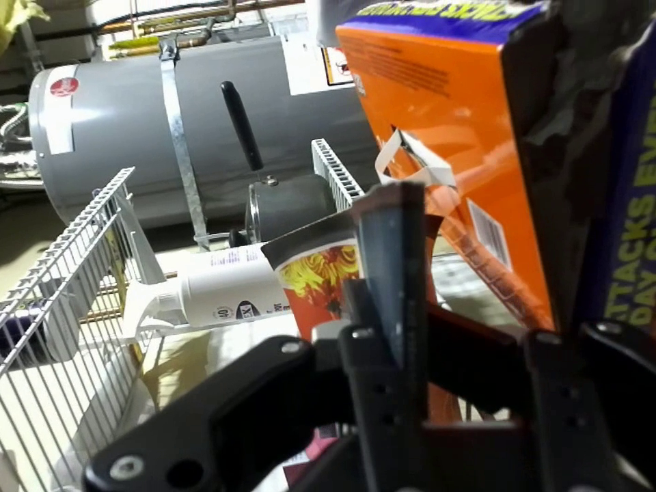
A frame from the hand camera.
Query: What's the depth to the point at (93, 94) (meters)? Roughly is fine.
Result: 1.21m.
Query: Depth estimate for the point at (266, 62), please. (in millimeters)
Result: 1242mm.
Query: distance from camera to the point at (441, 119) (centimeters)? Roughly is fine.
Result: 25cm.
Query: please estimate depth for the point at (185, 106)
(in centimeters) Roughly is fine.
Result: 121cm.
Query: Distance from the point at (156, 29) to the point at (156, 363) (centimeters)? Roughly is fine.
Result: 160cm.
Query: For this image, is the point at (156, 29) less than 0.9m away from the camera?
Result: No.
